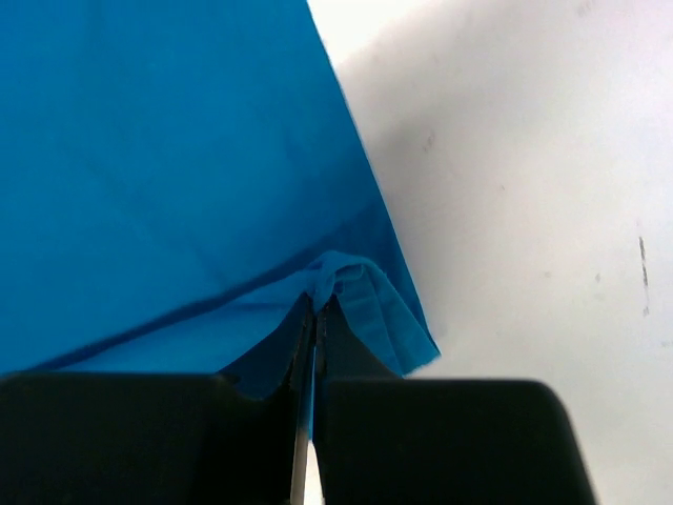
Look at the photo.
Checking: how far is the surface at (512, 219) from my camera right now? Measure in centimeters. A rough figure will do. 19 cm.
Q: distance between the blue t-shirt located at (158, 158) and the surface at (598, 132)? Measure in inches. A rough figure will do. 7 in.
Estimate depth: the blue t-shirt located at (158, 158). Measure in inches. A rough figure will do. 7 in.
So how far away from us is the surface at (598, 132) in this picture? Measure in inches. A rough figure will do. 7 in.
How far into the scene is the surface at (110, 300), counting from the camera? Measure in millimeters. 201 mm.
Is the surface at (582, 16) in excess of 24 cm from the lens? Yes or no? No.
